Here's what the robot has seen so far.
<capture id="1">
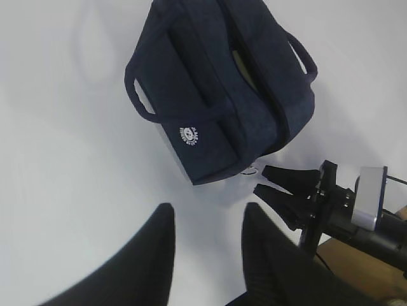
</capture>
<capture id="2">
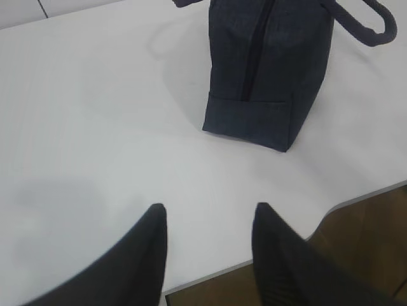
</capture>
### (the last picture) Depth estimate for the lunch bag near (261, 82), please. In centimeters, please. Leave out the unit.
36.3

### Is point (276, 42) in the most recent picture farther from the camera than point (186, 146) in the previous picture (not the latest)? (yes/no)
no

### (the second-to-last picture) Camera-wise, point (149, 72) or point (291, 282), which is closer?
point (291, 282)

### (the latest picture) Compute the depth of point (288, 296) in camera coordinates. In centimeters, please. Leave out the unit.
7.5

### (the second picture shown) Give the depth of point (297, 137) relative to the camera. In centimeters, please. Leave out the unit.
45.7

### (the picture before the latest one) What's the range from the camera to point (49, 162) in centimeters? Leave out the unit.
45.1

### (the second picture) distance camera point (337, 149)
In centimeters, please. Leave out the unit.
44.1

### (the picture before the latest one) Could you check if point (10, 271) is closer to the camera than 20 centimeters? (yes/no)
no

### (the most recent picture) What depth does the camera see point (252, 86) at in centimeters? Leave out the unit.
36.9

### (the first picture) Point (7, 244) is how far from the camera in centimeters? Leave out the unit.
41.3

